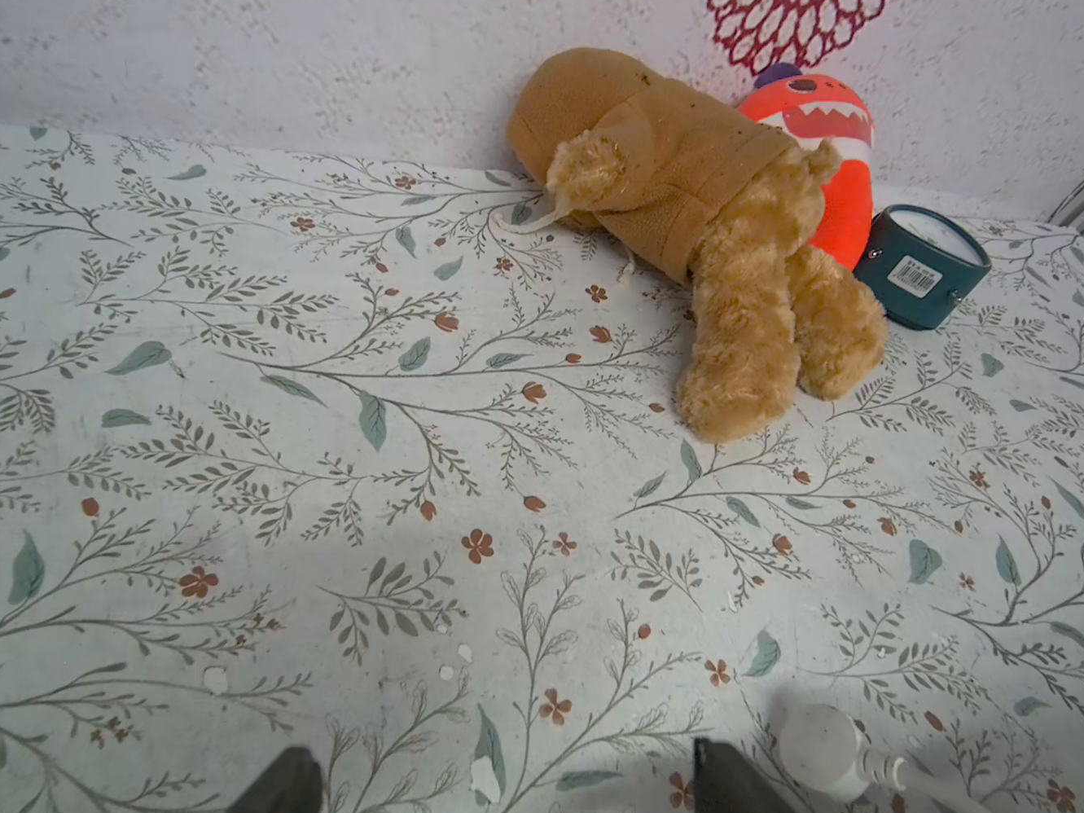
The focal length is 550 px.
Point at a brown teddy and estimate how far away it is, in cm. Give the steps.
Location: (697, 182)
Edge pixels: (602, 49), (835, 397)
Span in pixels = sqrt((835 - 602)**2 + (397 - 49)**2) = 419 px
Real span ~ 26.0 cm
Distance = focal length * real span / span in pixels = 550 * 26.0 / 419 = 34.1 cm
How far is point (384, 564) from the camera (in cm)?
25.6
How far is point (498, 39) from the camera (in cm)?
40.5
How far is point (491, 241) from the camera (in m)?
0.392
